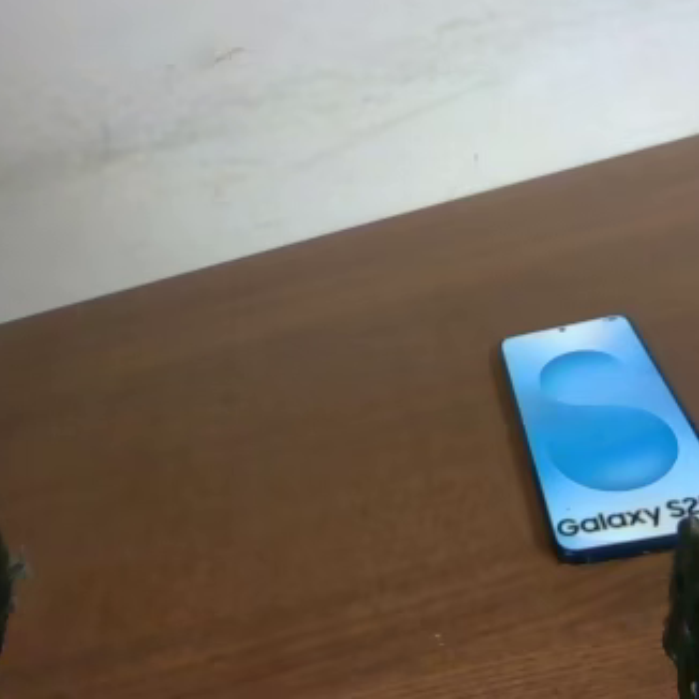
### Not the length, the width: how wide is the phone?
1) 0.157 meters
2) 0.074 meters
2

